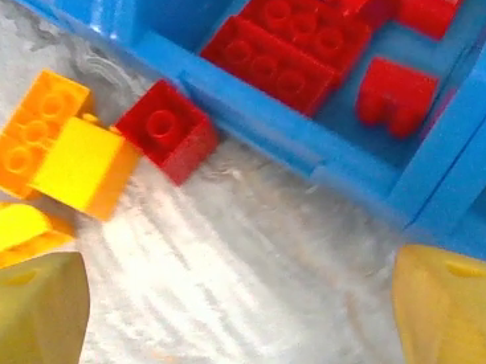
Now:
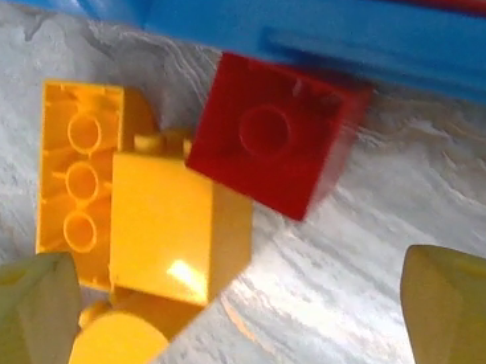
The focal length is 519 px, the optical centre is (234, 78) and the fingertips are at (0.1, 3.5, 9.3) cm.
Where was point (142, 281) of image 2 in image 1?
[51, 189]
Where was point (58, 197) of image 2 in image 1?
[12, 138]
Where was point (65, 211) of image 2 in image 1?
[13, 146]
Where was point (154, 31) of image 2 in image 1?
[134, 54]
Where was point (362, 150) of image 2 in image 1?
[200, 175]
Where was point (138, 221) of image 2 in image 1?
[66, 155]
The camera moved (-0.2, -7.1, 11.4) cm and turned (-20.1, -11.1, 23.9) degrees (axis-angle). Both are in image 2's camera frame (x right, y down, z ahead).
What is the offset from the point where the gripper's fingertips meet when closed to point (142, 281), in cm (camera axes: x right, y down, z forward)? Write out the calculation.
Match in image 1: (51, 189)
Lens distortion: small
Corrected for the turn = (51, 189) rotated by (20.1, 11.1, -23.9) degrees = (179, 49)
Parallax in y = 49 - 281 = -232 px
Pixels from centre = 49 - 78 = -29 px
Depth = (focal length * move down - pixels from centre * move ahead) / parallax = (519 * (-7.1) - (-29) * 11.4) / (-232) = (-3684.9 - (-330.6)) / (-232) = -3354.3 / (-232) = 14.5 cm
Right of the camera = (x - centre x) * depth / focal length = (142 - 234) * 14.5 / 519 = -2.6 cm
Down from the camera = (y - centre y) * depth / focal length = (281 - 78) * 14.5 / 519 = 5.7 cm
From the fingertips = (right, down, depth) - fingertips = (-2.6, 5.7, 14.5) - (0.1, 3.5, 9.3) = (-2.7, 2.2, 5.2) cm
Between the fingers? no
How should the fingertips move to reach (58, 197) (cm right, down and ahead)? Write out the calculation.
Match in image 1: (12, 138)
Lens distortion: small
Corrected for the turn = (12, 138) rotated by (20.1, 11.1, -23.9) degrees = (126, 21)
Parallax in y = 21 - 197 = -176 px
Pixels from centre = 21 - 78 = -57 px
Depth = (focal length * move down - pixels from centre * move ahead) / parallax = (519 * (-7.1) - (-57) * 11.4) / (-176) = (-3684.9 - (-649.8)) / (-176) = -3035.1 / (-176) = 17.2 cm
Right of the camera = (x - centre x) * depth / focal length = (58 - 234) * 17.2 / 519 = -5.8 cm
Down from the camera = (y - centre y) * depth / focal length = (197 - 78) * 17.2 / 519 = 3.9 cm
From the fingertips = (right, down, depth) - fingertips = (-5.8, 3.9, 17.2) - (0.1, 3.5, 9.3) = (-5.9, 0.4, 7.9) cm
Between the fingers? no
